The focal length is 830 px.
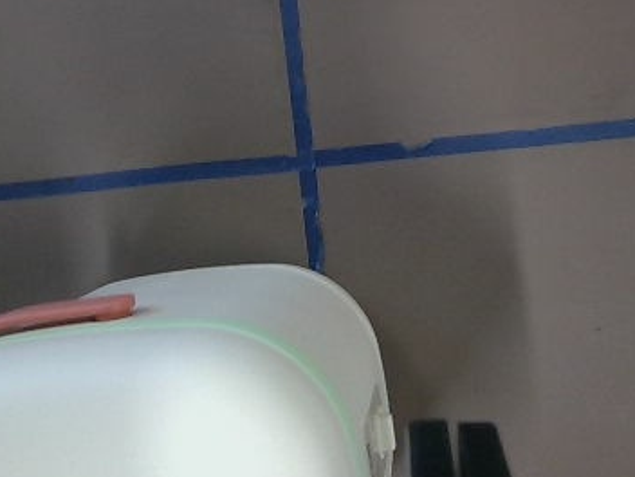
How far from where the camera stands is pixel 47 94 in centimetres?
48.9

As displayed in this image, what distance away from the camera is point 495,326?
46.5 cm

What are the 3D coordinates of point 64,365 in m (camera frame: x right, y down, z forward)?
(-0.093, 0.047, 0.324)

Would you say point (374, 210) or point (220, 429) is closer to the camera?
point (220, 429)

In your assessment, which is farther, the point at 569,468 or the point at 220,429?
the point at 569,468

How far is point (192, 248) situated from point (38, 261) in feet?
0.307

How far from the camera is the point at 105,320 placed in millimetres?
350

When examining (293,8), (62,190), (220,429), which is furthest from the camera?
(62,190)

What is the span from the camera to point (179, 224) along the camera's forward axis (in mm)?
489

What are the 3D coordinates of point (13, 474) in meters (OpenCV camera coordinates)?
(-0.112, 0.087, 0.331)

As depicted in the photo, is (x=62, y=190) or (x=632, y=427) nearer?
(x=632, y=427)

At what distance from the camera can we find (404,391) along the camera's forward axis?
48.3 centimetres

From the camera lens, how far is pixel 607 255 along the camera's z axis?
0.446 meters

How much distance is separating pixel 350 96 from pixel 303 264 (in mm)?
99

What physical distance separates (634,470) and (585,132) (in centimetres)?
19.2

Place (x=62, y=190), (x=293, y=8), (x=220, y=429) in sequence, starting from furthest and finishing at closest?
(x=62, y=190) → (x=293, y=8) → (x=220, y=429)

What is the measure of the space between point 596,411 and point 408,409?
0.345 feet

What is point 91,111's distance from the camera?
19.13 inches

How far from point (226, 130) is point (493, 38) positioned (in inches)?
6.19

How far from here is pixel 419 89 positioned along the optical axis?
0.448 m

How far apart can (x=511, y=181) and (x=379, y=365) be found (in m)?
0.122

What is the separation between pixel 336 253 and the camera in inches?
18.70

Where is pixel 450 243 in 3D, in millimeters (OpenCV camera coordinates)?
(74, 3, 461)
